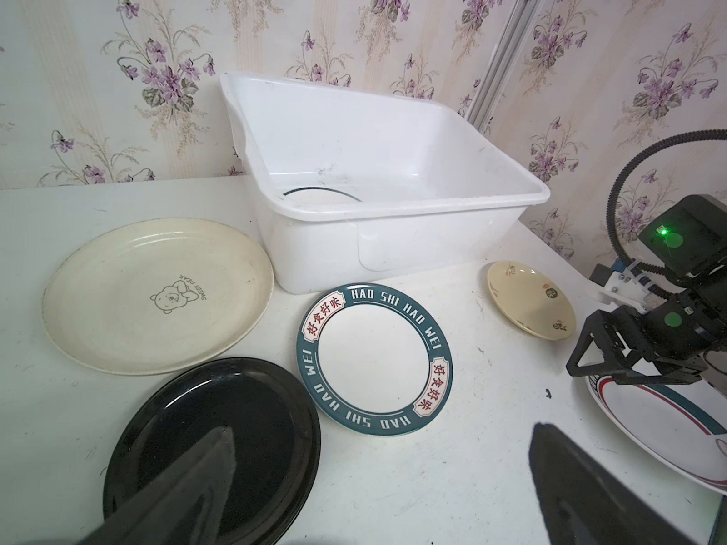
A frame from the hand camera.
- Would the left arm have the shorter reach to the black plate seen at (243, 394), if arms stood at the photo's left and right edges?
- Yes
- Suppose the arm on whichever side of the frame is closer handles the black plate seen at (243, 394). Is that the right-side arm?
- No
